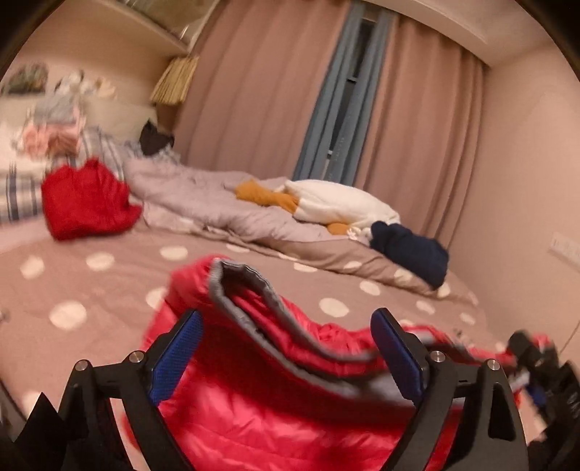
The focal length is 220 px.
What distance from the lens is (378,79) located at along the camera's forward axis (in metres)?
1.02

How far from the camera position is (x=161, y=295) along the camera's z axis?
33.3 centimetres

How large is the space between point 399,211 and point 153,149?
1470mm

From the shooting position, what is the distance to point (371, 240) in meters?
0.70

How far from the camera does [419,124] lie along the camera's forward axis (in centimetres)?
106.0

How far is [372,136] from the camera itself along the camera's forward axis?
112.1cm

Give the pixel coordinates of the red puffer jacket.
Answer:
[276,409]

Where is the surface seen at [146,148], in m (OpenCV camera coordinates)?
(-0.762, -0.521, 0.929)

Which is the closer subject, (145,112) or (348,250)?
(348,250)

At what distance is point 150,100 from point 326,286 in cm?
171.0

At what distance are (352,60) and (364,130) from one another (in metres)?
0.59

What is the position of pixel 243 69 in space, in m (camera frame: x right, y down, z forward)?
(-0.305, -1.183, 1.122)

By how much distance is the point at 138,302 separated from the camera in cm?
29.5

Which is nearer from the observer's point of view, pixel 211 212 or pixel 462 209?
pixel 211 212

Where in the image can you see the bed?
(91,290)

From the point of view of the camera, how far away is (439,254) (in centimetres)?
64.7

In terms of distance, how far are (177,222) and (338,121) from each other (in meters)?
1.09

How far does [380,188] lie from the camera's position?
1.21 m

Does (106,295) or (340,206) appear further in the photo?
(340,206)
